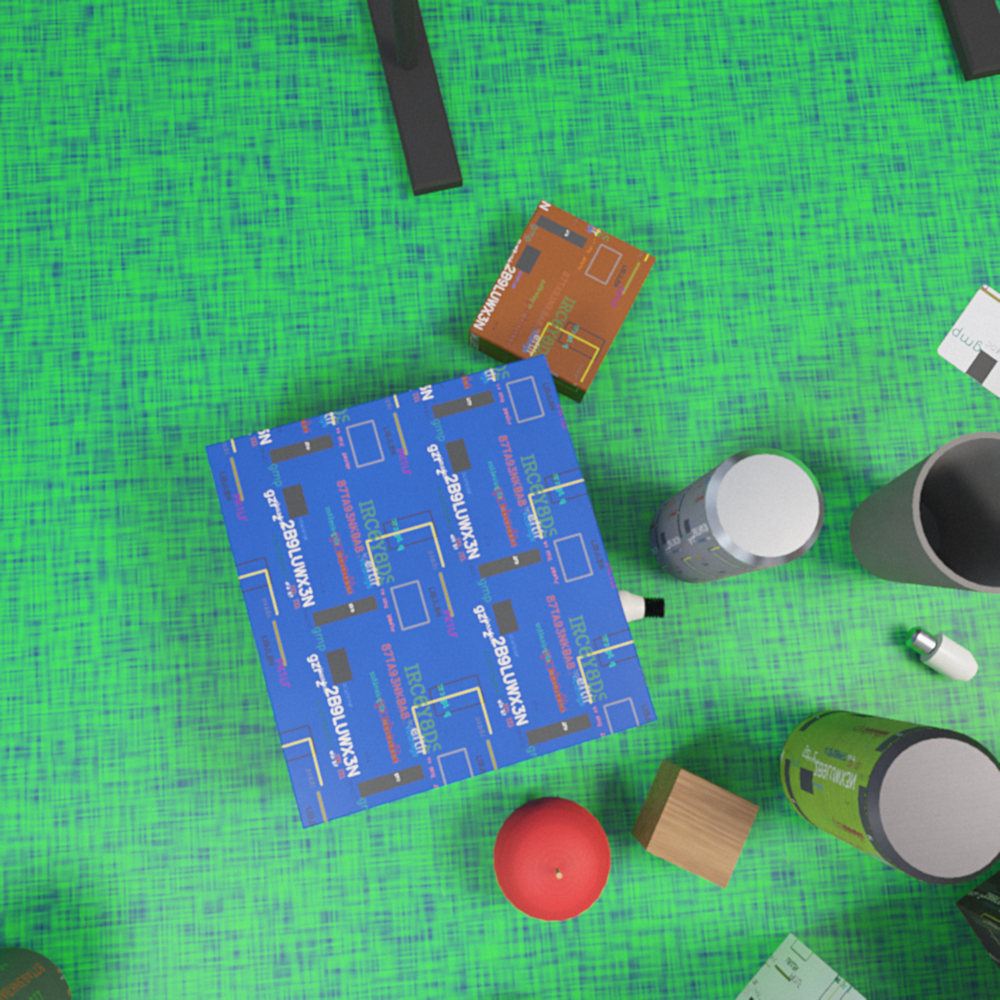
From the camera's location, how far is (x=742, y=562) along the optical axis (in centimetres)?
41.8

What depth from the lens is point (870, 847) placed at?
0.43 meters

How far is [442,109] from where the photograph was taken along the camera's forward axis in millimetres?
568

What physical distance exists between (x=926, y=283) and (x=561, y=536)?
0.973 ft

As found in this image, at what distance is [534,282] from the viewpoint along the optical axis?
0.54 meters

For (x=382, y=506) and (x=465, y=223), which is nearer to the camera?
(x=382, y=506)

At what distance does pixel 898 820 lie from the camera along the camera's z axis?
0.41 meters

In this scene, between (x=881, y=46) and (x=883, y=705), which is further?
(x=881, y=46)

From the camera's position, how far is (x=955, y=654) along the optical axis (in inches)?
20.72

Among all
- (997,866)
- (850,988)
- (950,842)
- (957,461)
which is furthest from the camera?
(997,866)

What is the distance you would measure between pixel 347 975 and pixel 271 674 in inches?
7.23

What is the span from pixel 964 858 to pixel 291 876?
33.1cm

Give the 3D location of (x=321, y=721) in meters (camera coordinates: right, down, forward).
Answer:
(-0.083, 0.102, 0.442)

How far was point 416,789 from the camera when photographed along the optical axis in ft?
1.44

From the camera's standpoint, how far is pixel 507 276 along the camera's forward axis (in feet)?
1.76

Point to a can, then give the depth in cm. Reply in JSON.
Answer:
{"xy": [738, 518], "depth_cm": 41.5}

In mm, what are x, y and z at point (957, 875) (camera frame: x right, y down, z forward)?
(195, 160, 408)

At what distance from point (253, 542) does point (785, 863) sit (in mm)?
335
